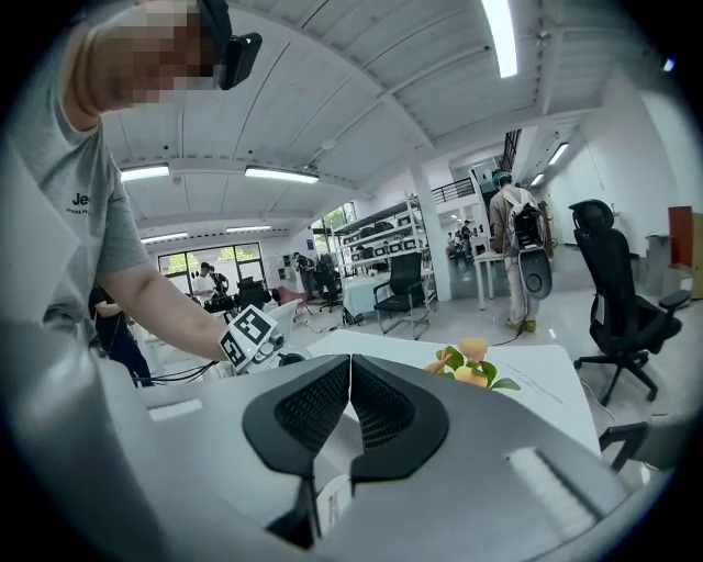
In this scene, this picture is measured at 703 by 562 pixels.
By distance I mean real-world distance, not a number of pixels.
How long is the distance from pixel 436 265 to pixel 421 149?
2.228 m

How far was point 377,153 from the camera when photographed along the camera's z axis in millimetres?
2658

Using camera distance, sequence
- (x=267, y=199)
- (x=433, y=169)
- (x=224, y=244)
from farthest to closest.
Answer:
(x=433, y=169) > (x=224, y=244) > (x=267, y=199)

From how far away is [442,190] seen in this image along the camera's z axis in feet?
23.718

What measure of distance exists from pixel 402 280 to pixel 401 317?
783 millimetres

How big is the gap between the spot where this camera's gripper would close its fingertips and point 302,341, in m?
2.731

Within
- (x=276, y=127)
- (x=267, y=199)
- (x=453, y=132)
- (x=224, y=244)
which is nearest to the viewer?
(x=276, y=127)

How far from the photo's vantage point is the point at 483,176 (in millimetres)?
6910

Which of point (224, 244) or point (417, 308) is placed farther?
point (224, 244)

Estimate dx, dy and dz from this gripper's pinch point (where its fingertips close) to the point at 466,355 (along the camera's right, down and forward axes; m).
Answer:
(0.137, 0.040, 0.052)

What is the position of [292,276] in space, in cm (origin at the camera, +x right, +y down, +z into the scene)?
(-198.6, 4.5, 527.2)

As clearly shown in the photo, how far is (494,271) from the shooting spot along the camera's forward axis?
3432 millimetres

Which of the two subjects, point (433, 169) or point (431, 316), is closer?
point (431, 316)

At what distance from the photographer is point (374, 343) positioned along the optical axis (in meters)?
0.522

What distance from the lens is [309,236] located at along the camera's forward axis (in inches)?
213.55

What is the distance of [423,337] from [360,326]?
1048 mm

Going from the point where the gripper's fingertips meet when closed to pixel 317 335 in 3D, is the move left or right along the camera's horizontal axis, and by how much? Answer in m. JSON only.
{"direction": "left", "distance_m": 0.578}

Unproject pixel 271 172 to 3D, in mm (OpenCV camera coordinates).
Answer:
(-1173, -1472, 2037)

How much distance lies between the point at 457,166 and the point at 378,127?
8015 mm

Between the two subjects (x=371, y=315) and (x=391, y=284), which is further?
(x=371, y=315)

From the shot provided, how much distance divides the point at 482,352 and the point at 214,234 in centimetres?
617.6

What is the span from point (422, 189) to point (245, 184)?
3.366 m

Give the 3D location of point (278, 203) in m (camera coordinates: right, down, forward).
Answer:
(-1.900, -1.812, 3.831)

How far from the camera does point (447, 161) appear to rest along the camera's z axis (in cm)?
681.5

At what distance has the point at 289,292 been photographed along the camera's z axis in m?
3.573

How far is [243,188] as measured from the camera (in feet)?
8.847

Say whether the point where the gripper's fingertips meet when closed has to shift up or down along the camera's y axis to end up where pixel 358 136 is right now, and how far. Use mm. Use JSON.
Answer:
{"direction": "up", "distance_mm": 2203}
